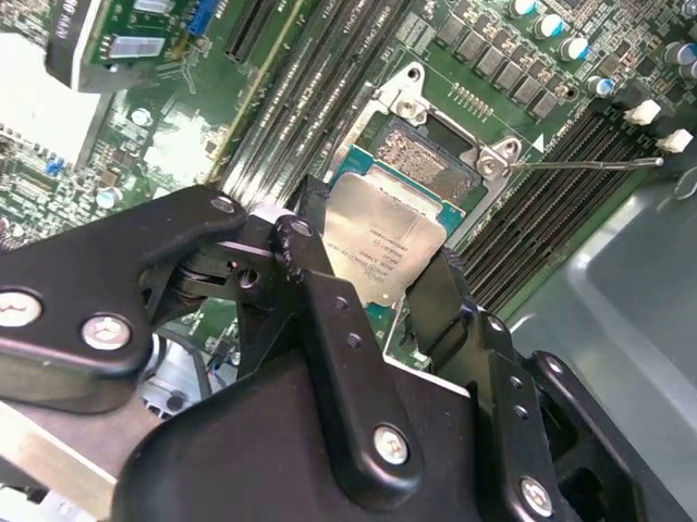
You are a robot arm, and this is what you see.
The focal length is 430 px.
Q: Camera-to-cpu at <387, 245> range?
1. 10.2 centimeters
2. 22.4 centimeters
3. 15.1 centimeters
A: 3. 15.1 centimeters
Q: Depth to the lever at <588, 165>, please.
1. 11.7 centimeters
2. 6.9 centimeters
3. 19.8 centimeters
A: 3. 19.8 centimeters
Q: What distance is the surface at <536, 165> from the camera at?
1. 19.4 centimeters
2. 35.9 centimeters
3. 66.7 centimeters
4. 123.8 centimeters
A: 1. 19.4 centimeters
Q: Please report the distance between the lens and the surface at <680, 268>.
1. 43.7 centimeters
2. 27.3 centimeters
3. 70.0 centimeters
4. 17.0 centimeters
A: 4. 17.0 centimeters
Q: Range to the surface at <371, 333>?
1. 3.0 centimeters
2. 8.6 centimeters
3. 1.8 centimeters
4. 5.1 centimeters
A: 2. 8.6 centimeters
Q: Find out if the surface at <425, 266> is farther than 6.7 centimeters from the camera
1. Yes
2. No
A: 1. Yes
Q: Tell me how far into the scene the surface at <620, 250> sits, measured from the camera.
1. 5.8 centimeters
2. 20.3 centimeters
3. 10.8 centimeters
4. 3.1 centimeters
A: 2. 20.3 centimeters
